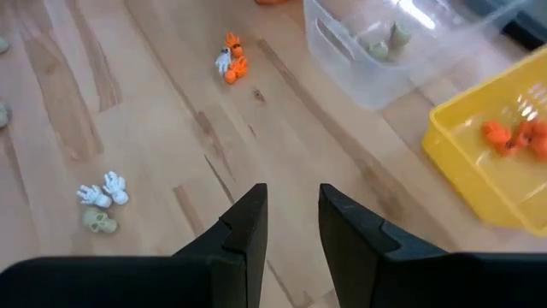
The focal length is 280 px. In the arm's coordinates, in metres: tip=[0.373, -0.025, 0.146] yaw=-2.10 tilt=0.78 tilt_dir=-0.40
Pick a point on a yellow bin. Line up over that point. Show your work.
Yellow bin: pixel (498, 103)
Going straight down, the gripper lands at: (304, 241)
Gap right in the image ≈ 0.199 m
Gap up in the image ≈ 0.127 m
Image right, in the arm's axes = (cos(yaw), sin(yaw)) = (cos(-2.10), sin(-2.10)) = (-0.505, -0.863)
Image up, in the arm's axes = (-sin(yaw), cos(yaw)) = (0.863, -0.505)
Move = gap right * image right + gap up * image up = 0.199 * (-0.505, -0.863) + 0.127 * (0.863, -0.505) = (0.009, -0.236) m
Target = tip + move = (0.373, -0.025) + (0.009, -0.236) = (0.382, -0.261) m
Distance to move = sqrt(0.009^2 + (-0.236)^2) = 0.236 m
Lined up before moving (within 0.02 m)? 0.236 >= 0.02, so no
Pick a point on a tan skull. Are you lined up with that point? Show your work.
Tan skull: pixel (97, 222)
Going straight down, the gripper lands at: (304, 241)
Gap right in the image ≈ -0.186 m
Gap up in the image ≈ 0.016 m
Image right, in the arm's axes = (cos(yaw), sin(yaw)) = (cos(-2.10), sin(-2.10)) = (-0.505, -0.863)
Image up, in the arm's axes = (-sin(yaw), cos(yaw)) = (0.863, -0.505)
Move = gap right * image right + gap up * image up = -0.186 * (-0.505, -0.863) + 0.016 * (0.863, -0.505) = (0.108, 0.152) m
Target = tip + move = (0.373, -0.025) + (0.108, 0.152) = (0.481, 0.127) m
Distance to move = sqrt(0.108^2 + 0.152^2) = 0.186 m
Lined up (within 0.02 m)? 0.186 >= 0.02, so no
